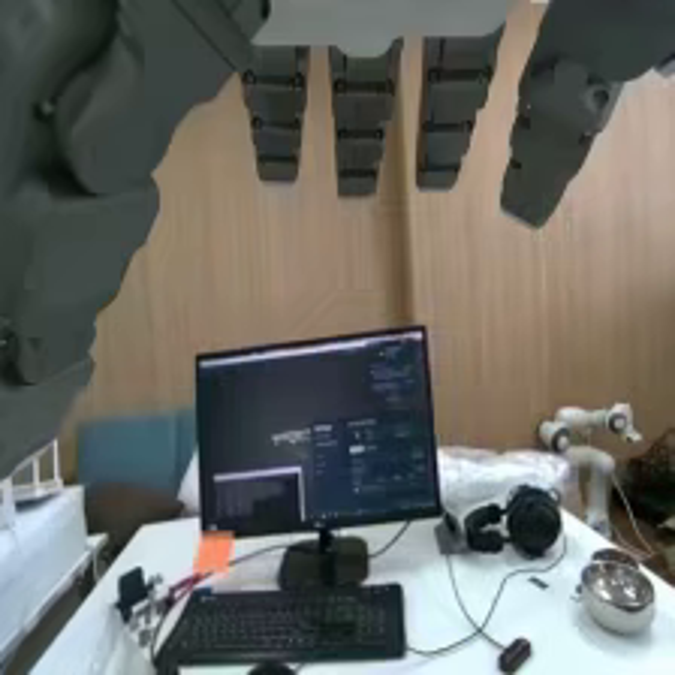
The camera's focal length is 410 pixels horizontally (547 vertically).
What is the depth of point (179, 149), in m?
2.587
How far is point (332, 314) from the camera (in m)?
2.693
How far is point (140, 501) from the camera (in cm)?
199.7
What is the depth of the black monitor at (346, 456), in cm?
93.3
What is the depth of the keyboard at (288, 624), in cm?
77.7
